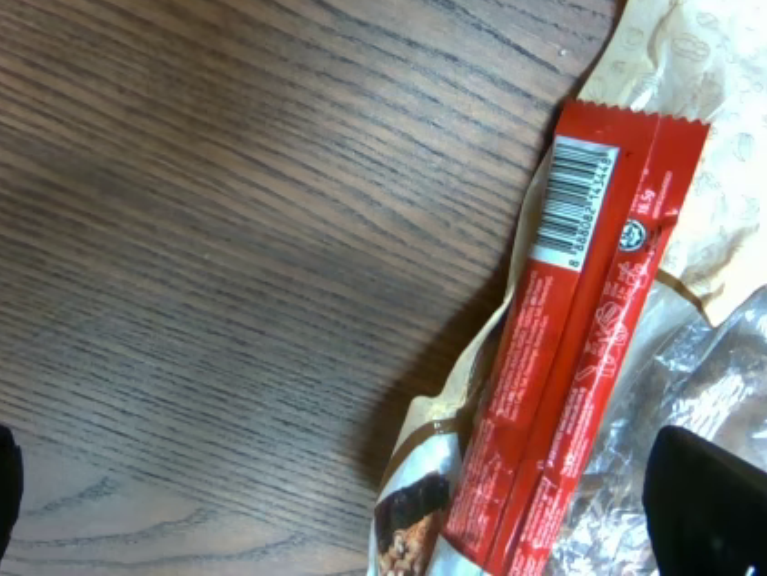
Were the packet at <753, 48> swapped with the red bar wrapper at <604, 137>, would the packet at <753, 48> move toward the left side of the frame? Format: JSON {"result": "yes"}
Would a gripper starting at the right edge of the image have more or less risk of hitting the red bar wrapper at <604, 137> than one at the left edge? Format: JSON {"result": "more"}
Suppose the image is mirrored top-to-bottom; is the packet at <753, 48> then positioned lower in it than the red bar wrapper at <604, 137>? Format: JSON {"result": "yes"}
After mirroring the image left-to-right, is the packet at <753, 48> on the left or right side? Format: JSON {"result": "left"}
